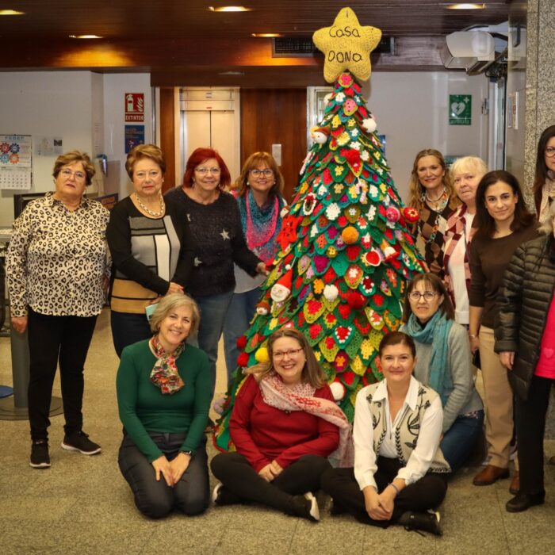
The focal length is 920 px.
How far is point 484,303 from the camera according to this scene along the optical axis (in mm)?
3881

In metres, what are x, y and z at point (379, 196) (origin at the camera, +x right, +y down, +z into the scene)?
(0.45, -0.36, 4.05)

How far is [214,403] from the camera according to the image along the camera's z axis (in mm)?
4562

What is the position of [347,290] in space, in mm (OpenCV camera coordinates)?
(308, 57, 4020)

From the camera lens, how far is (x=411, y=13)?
639 cm

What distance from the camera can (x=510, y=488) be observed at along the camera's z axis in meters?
3.83

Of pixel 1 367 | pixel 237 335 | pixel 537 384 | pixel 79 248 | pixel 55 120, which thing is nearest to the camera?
pixel 537 384

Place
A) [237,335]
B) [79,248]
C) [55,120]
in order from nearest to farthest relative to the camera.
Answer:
[79,248] < [237,335] < [55,120]

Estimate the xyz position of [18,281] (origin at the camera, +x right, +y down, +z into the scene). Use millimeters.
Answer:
(-1166, 20, 4125)

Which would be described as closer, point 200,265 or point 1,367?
point 200,265

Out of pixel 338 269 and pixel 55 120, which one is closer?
pixel 338 269

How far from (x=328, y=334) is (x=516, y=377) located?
92 centimetres

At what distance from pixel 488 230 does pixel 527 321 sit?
596mm

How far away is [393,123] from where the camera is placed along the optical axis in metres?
9.04

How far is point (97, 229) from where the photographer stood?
4.18 meters

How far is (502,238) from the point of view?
3.80m

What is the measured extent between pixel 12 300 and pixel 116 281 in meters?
0.49

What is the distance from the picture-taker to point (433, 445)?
139 inches

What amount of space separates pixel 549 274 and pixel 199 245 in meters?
1.77

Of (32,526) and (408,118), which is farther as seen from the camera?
(408,118)

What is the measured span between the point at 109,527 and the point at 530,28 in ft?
10.1

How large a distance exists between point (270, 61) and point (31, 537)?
530 centimetres

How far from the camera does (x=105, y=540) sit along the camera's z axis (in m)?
3.36
